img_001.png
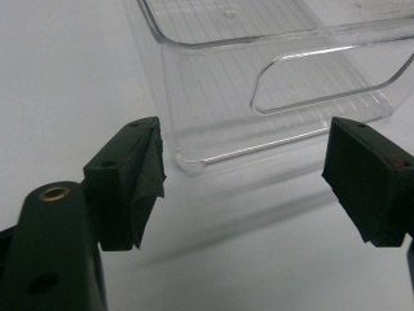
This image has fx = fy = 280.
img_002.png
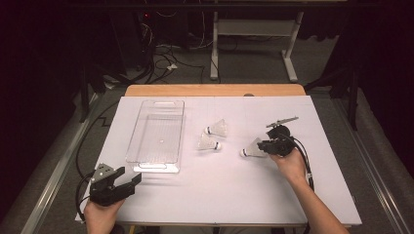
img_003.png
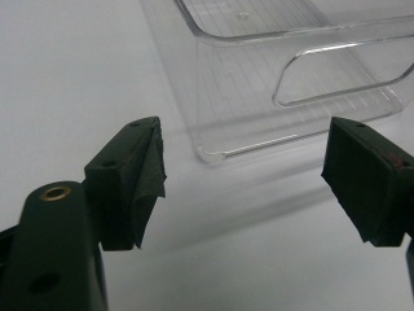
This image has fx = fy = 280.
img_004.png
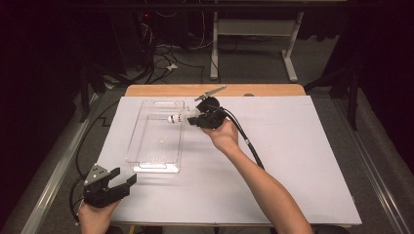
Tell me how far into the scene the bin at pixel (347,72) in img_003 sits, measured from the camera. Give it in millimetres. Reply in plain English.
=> Roughly 156 millimeters.
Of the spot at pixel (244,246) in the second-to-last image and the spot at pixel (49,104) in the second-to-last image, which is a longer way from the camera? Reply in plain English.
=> The spot at pixel (49,104) in the second-to-last image sits farther back.
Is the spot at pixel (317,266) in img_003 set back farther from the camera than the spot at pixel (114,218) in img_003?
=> yes
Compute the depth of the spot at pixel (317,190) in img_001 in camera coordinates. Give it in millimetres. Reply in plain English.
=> It's roughly 152 millimeters from the lens.
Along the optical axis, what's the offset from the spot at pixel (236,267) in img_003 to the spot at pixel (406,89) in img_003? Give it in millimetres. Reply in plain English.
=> It's 33 millimeters deeper.
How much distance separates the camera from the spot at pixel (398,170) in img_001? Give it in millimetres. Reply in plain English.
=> Looks like 71 millimeters.
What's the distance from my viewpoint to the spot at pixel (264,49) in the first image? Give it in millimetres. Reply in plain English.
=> It's 95 millimeters away.
